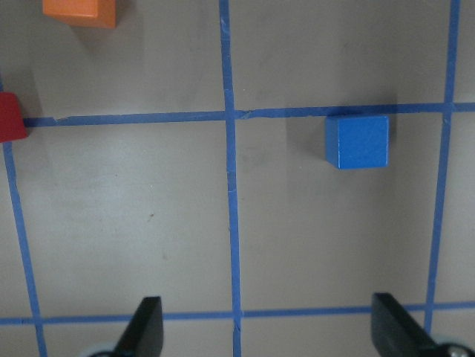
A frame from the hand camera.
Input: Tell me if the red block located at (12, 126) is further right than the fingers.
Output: No.
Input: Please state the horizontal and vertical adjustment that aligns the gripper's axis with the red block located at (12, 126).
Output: 24.4 cm left and 8.9 cm up.
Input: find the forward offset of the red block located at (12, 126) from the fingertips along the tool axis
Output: 20.1 cm.
